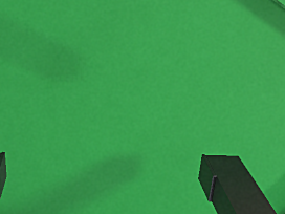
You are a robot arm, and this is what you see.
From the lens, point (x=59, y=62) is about 0.163 meters away.
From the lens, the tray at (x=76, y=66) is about 0.165 meters away.
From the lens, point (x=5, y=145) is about 0.178 meters away.
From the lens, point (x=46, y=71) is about 0.164 meters away.
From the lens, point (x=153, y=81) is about 0.175 meters away.
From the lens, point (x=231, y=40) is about 0.173 meters away.
